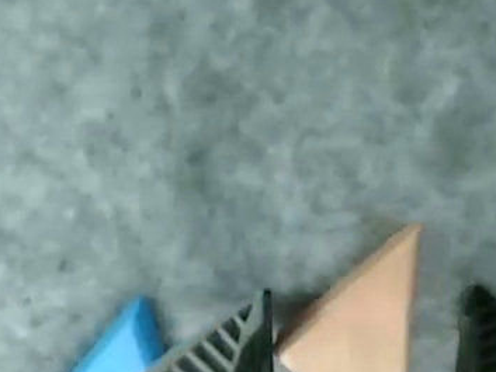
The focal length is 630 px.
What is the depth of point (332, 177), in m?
0.106
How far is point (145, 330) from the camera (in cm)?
11.6
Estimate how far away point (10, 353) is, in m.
0.119
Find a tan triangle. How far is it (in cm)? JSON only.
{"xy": [356, 346], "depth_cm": 11.6}
